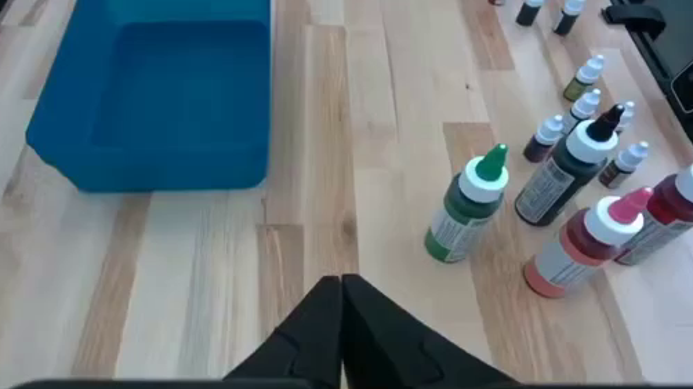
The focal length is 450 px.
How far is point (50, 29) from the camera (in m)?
0.50
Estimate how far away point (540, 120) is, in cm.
43.1
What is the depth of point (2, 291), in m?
0.34
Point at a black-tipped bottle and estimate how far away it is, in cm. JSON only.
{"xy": [573, 164], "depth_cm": 30.6}
